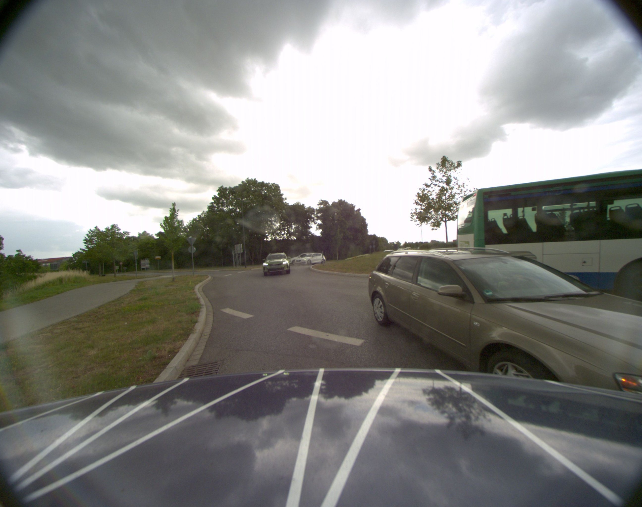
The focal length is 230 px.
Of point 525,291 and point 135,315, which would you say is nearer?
point 525,291

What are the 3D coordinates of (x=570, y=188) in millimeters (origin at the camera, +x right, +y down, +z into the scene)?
(5768, -1567, 5248)

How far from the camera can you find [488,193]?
5.87 m

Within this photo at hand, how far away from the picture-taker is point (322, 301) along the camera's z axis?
7357 millimetres

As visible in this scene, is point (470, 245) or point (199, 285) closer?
point (470, 245)

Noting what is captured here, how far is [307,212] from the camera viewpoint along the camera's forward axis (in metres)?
48.0

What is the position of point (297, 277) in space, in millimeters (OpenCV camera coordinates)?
(-1544, 1336, 14057)

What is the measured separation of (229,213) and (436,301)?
42949mm

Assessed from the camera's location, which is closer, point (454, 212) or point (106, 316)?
point (454, 212)

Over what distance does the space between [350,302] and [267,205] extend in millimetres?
39402

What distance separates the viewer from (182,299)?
849cm

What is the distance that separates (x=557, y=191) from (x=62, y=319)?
13.6 metres

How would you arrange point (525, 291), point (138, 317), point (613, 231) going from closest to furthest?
1. point (525, 291)
2. point (613, 231)
3. point (138, 317)

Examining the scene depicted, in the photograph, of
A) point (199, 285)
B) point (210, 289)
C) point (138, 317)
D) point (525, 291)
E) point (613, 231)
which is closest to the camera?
point (525, 291)

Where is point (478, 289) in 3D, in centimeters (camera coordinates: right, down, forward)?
(229, 49, 331)

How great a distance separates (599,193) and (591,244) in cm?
115

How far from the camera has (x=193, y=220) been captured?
62.0 meters

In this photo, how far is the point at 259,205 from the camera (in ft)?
128

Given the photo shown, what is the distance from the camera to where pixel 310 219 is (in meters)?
48.0

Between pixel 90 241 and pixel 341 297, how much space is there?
120 ft

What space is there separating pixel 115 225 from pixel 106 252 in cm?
315

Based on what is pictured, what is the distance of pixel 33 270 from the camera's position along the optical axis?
31.4 metres

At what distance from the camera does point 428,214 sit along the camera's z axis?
18.5m
